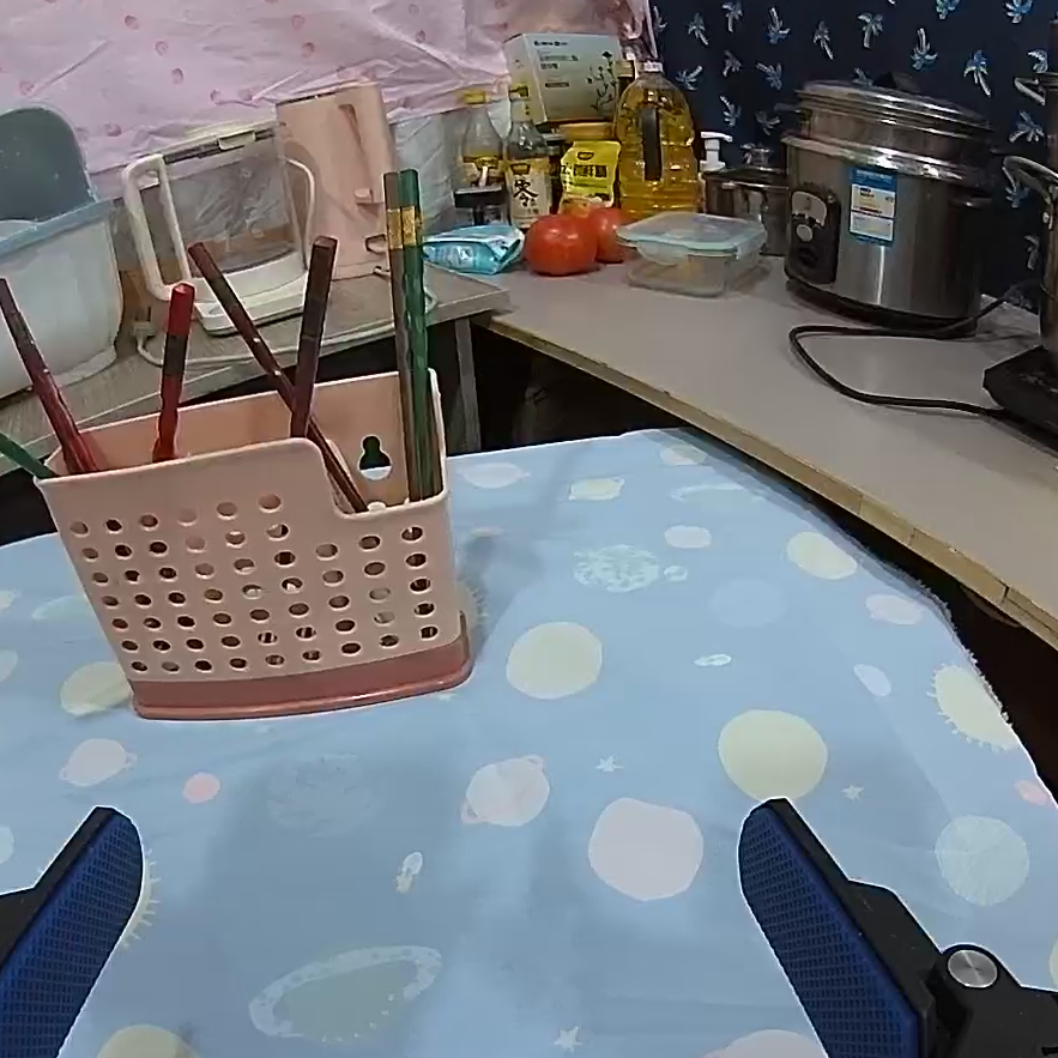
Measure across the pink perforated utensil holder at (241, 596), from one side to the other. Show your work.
Real size: about 16.1 cm
Opposite edges: (229, 399), (282, 713)
Apparent size = sqrt((282 - 229)^2 + (713 - 399)^2) = 318 px
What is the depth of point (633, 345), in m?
0.644
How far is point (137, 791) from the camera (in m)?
0.341
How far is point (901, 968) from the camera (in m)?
0.062
